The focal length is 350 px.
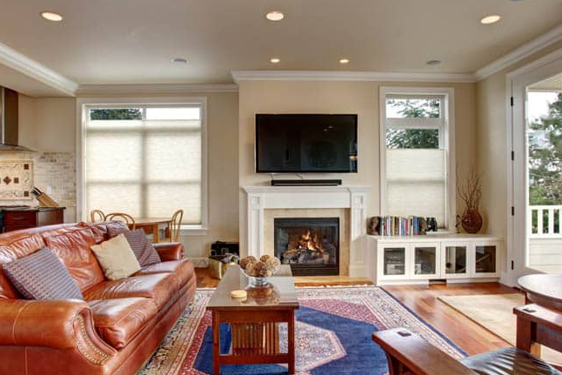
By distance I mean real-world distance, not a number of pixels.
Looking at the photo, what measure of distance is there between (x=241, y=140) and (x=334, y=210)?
5.03ft

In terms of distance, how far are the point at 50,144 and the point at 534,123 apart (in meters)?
6.35

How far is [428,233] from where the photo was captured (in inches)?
184

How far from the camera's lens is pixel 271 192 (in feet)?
14.9

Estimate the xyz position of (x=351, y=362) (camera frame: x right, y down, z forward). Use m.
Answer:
(0.46, 1.14, 2.32)

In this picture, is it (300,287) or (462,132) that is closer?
(300,287)

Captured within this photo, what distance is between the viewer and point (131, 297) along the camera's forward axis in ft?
7.62

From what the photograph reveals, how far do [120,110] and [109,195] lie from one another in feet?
4.28

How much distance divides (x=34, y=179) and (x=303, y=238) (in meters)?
4.11

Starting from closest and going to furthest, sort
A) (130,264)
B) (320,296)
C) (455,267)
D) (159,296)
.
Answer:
(159,296) < (130,264) < (320,296) < (455,267)

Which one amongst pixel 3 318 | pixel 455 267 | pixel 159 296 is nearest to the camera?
pixel 3 318

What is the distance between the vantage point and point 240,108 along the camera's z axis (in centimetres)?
462

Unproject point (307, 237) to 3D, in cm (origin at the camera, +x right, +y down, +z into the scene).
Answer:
(35, 67, 471)

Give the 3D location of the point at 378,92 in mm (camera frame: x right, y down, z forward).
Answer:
(1305, -1281, 4736)

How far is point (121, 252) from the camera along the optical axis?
9.59 ft

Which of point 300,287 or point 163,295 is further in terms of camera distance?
point 300,287

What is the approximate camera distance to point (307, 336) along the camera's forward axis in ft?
8.88

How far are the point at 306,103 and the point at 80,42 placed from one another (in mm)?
2678

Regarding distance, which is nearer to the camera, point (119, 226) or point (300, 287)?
point (119, 226)

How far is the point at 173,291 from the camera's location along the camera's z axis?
8.98ft

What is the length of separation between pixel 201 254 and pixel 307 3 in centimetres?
376

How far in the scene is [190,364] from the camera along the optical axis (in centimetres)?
229

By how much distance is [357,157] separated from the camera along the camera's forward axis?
15.3ft
